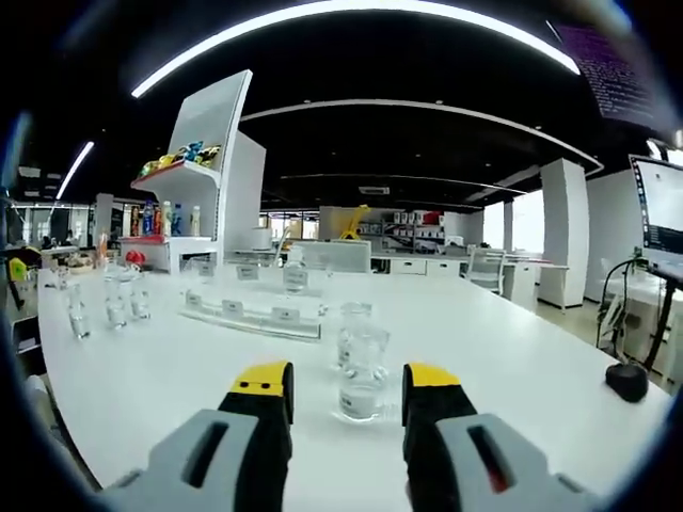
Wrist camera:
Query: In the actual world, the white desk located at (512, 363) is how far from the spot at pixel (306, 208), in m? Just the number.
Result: 5.81
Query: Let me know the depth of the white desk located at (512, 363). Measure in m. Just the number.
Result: 0.25
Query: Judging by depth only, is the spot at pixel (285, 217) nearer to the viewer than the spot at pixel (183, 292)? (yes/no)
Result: no
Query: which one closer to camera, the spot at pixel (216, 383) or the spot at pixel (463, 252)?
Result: spot at pixel (216, 383)
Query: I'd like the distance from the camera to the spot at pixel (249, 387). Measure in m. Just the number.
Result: 0.07
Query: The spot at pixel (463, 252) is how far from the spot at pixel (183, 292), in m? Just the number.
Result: 4.45
